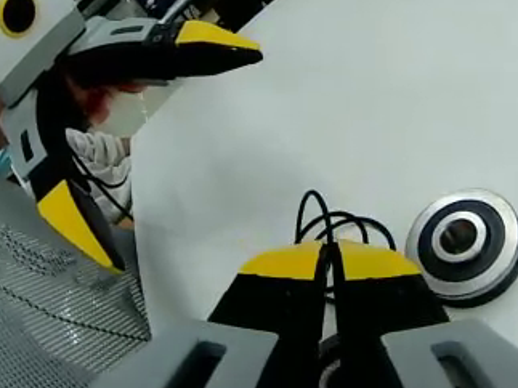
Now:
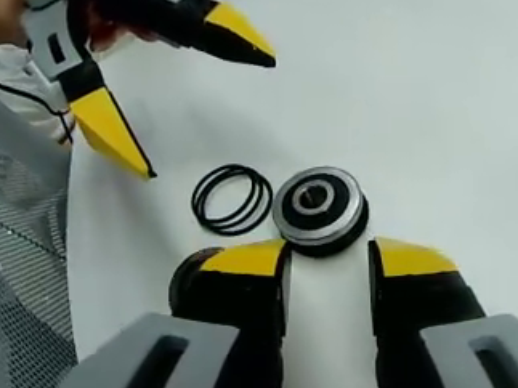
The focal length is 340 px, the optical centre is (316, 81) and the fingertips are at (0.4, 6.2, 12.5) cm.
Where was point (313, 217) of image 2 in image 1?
[460, 263]
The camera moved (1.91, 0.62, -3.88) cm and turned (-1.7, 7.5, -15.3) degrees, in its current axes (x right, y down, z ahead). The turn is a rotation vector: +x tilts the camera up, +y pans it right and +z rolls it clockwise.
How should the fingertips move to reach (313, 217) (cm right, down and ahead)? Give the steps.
Same point in image 1: (460, 263)
Lens distortion: too large to triangulate
Depth by eye ≈ 13.9 cm
Right of the camera ≈ -0.1 cm
Down from the camera ≈ 5.9 cm
Offset = (right, down, depth) − fingertips = (-0.1, 5.9, 13.9) − (0.4, 6.2, 12.5) = (-0.5, -0.3, 1.4) cm
Between the fingers? maybe
